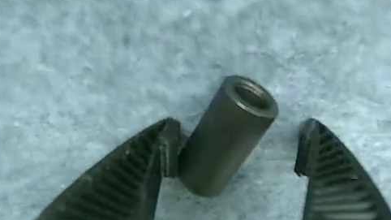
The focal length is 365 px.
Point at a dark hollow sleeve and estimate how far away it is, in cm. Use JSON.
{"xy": [225, 133], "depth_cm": 9.9}
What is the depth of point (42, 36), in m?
0.097
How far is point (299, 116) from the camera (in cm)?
11.7
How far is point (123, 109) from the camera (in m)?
0.111
